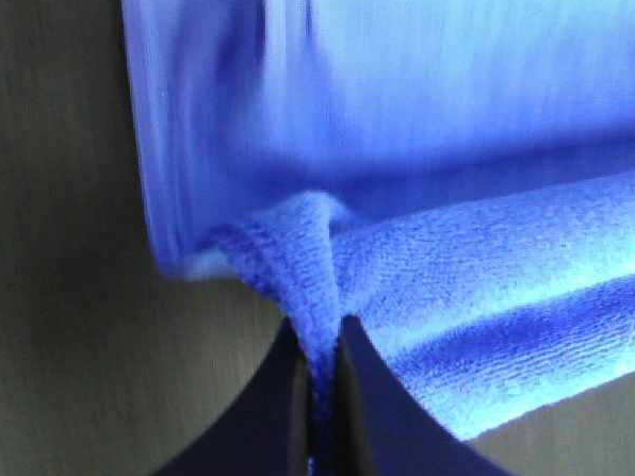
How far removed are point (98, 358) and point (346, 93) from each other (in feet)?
0.406

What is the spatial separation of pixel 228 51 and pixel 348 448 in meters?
0.132

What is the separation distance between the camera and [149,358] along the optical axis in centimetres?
18.4

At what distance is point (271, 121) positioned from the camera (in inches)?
7.03

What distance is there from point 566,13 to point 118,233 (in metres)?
0.192

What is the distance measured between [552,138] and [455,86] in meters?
0.053

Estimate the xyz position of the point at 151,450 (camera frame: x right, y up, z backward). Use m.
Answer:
(-0.059, -0.075, -0.191)

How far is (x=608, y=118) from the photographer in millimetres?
230

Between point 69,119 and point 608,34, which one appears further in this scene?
point 608,34

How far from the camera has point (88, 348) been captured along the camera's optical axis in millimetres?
176

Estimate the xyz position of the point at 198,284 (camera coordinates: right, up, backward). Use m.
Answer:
(-0.041, -0.016, -0.184)

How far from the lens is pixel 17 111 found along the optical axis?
0.503 ft

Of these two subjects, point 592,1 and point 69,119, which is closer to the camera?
point 69,119

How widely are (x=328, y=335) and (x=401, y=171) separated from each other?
111 mm

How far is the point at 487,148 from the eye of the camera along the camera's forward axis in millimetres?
212

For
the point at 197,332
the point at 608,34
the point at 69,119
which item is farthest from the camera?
the point at 608,34

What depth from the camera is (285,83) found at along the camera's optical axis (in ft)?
0.582

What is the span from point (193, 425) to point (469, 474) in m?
0.150

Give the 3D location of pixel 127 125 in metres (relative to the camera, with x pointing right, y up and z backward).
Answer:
(-0.060, 0.035, -0.165)

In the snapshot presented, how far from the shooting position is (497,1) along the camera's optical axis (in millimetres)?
199

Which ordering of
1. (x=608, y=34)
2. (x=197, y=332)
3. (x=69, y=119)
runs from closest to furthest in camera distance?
1. (x=69, y=119)
2. (x=197, y=332)
3. (x=608, y=34)

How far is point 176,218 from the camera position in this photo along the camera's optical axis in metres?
0.176

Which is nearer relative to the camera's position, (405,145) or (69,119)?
(69,119)
